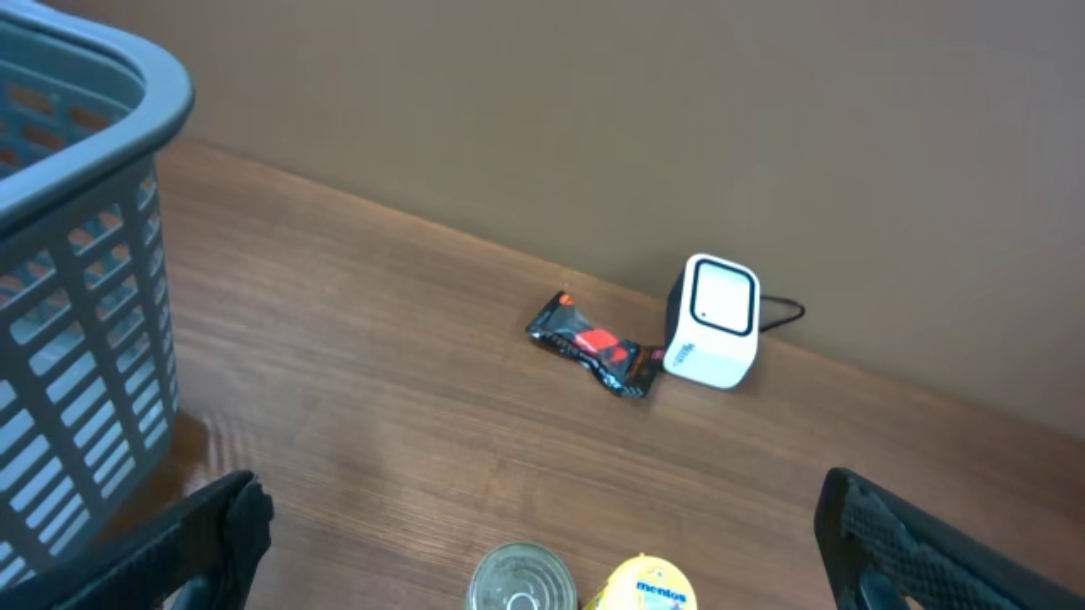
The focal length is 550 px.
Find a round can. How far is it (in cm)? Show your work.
Position in the image: (521, 582)
Endpoints: (473, 576), (570, 576)
Size in pixels = 570 - 473 = 97 px
True size ≈ 6.9 cm
Distance = focal length · true size / size in pixels = 550 · 6.9 / 97 = 39.1 cm
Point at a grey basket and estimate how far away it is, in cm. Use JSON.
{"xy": [95, 90], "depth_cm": 28.1}
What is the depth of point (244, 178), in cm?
65.1
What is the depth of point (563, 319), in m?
0.590
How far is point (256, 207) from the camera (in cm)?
62.1
